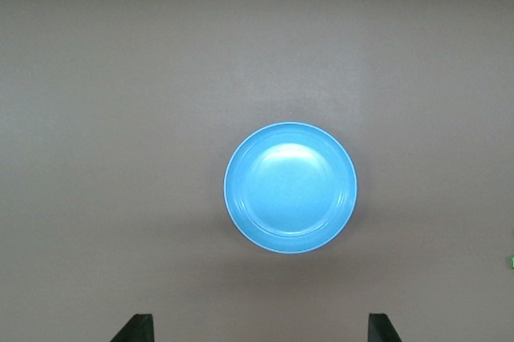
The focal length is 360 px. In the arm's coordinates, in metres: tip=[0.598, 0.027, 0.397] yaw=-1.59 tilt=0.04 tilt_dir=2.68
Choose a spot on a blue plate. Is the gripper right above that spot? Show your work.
Blue plate: at (289, 180)
Spot straight below the gripper: (283, 191)
Gap right in the image: about 0.009 m
Gap up in the image: about 0.016 m
Image right, in the arm's axes = (cos(yaw), sin(yaw)) = (cos(-1.59), sin(-1.59)) = (-0.019, -1.000)
Image up, in the arm's axes = (-sin(yaw), cos(yaw)) = (1.000, -0.019)
Move = gap right * image right + gap up * image up = 0.009 * (-0.019, -1.000) + 0.016 * (1.000, -0.019) = (0.016, -0.009) m
Target = tip + move = (0.598, 0.027) + (0.016, -0.009) = (0.614, 0.018) m
Length of the move = sqrt(0.016^2 + (-0.009)^2) = 0.018 m
Lined up (within 0.02 m)? 0.018 < 0.02, so yes
